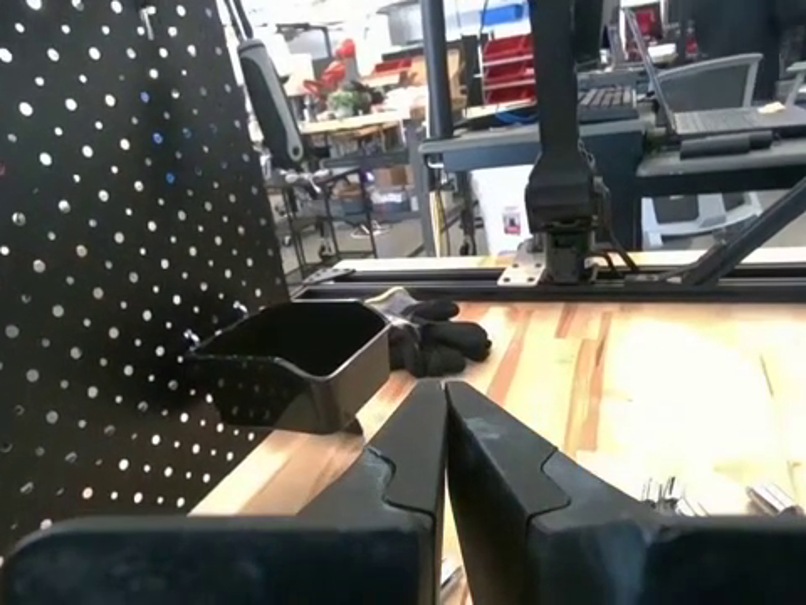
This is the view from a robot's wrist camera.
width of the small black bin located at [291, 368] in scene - 13 centimeters
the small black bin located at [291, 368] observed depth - 31 centimeters
